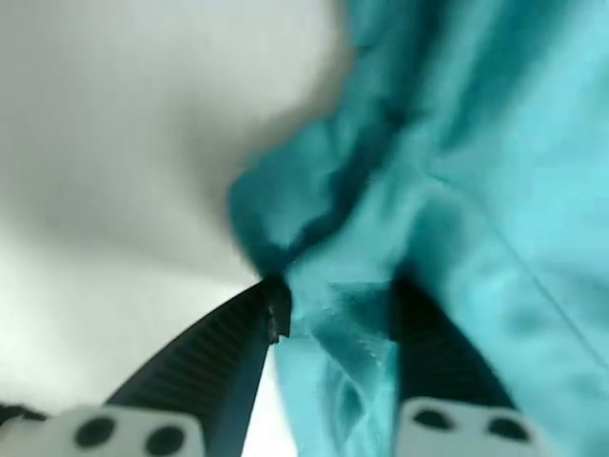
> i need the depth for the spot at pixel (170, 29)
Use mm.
81 millimeters, roughly.
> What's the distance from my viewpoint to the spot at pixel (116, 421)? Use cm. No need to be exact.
The depth is 7 centimeters.
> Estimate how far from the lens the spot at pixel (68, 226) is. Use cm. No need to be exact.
Around 11 centimeters.
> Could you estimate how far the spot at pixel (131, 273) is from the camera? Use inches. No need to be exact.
I'd estimate 5 inches.
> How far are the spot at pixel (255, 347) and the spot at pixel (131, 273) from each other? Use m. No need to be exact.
0.04 meters
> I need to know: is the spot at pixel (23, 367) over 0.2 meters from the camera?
no
